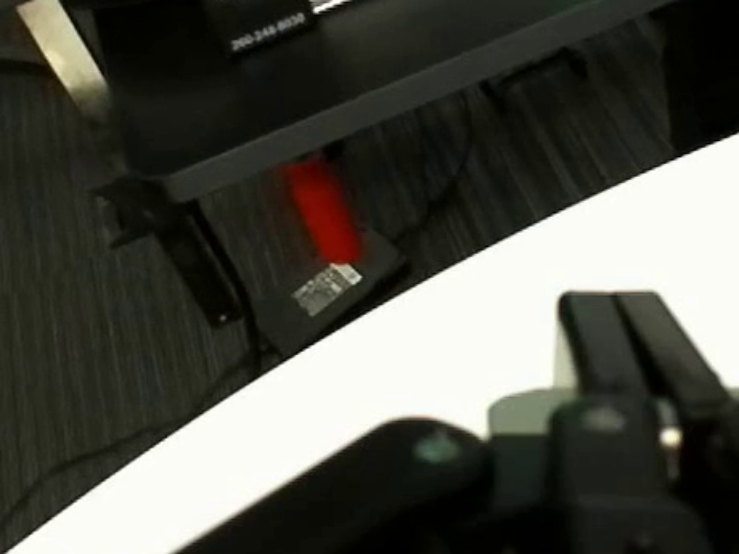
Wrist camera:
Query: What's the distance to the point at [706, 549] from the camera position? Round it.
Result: Close to 0.1 metres.
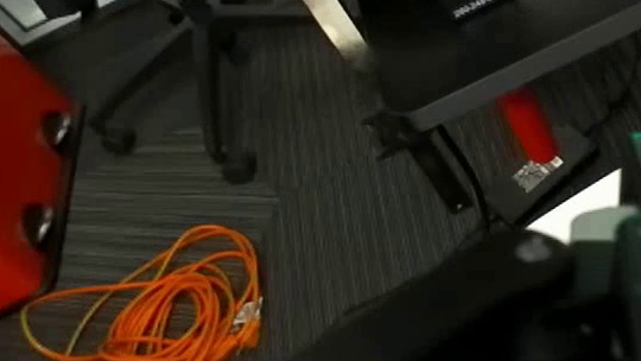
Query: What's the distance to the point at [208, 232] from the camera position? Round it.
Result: Close to 1.7 metres.
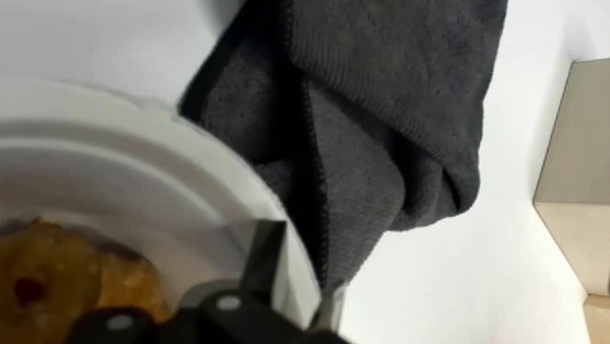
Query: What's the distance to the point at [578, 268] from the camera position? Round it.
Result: Close to 0.4 metres.
